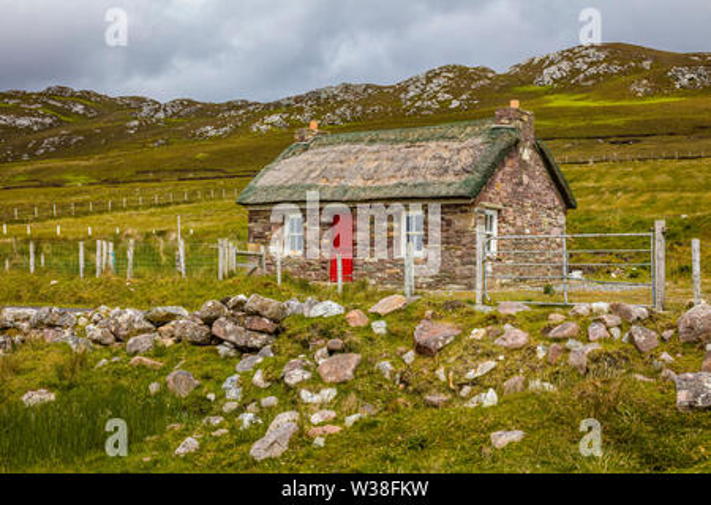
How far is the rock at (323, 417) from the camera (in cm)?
874.2
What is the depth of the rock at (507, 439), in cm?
722.7
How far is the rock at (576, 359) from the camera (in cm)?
880.9
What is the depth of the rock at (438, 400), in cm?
890.6
